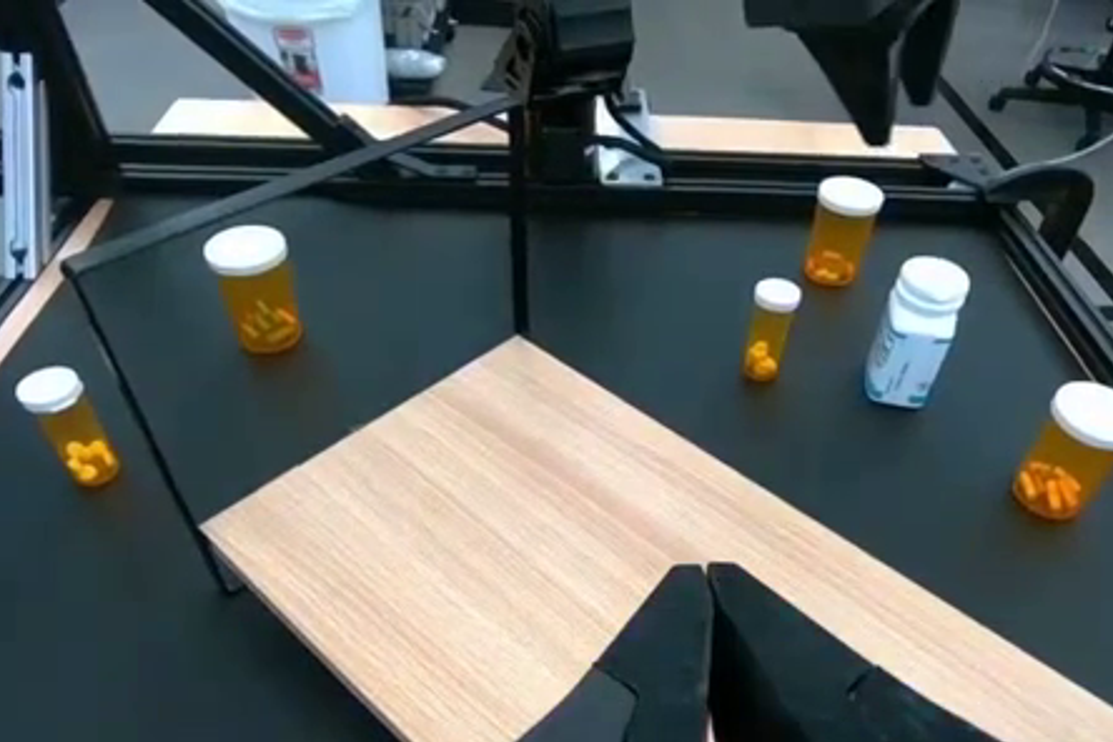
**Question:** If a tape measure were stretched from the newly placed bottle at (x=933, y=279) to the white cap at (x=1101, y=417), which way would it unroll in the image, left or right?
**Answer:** Right

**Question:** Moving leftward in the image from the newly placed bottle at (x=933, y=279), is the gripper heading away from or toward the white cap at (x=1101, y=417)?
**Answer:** Away from

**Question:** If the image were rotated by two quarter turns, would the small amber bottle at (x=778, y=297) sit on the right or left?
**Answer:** Left

